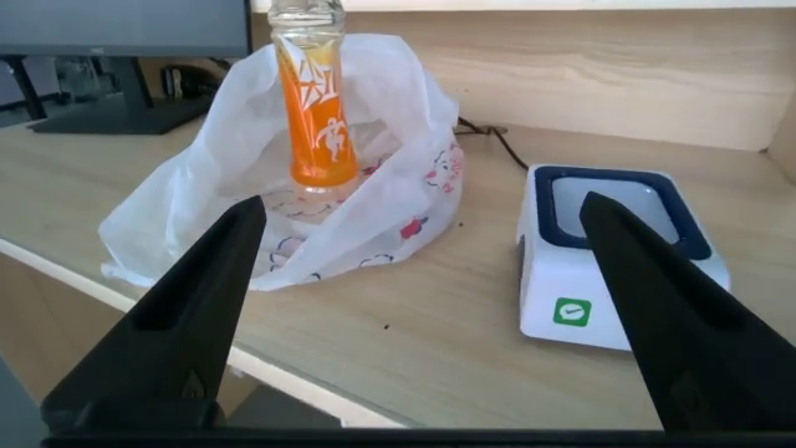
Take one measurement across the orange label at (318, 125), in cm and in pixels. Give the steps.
Real size ≈ 12.7 cm
Edge pixels: (309, 49), (326, 186)
Size in the image = sqrt((326 - 309)^2 + (186 - 49)^2) = 138 px
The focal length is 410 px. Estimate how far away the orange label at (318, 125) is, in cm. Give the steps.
Depth = focal length * real size / size in the image = 410 * 12.7 / 138 = 37.7 cm
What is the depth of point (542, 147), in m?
0.541
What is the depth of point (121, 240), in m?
0.304
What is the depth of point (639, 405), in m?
0.212
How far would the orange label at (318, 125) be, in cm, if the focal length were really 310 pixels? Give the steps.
Depth = focal length * real size / size in the image = 310 * 12.7 / 138 = 28.5 cm
